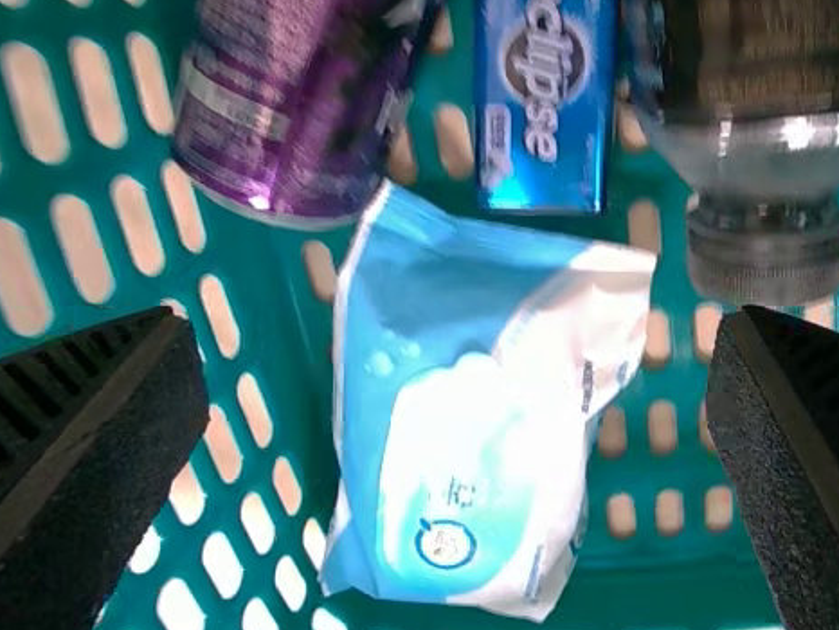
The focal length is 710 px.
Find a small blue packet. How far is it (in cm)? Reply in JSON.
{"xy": [546, 62], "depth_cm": 18.5}
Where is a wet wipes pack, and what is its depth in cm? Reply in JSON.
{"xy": [461, 465], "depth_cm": 19.8}
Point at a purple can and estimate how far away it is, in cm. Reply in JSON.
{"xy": [308, 27], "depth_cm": 15.6}
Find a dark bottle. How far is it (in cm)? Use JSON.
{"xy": [769, 245], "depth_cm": 16.6}
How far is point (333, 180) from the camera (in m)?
0.176
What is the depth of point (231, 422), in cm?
21.0
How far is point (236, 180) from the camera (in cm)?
16.9
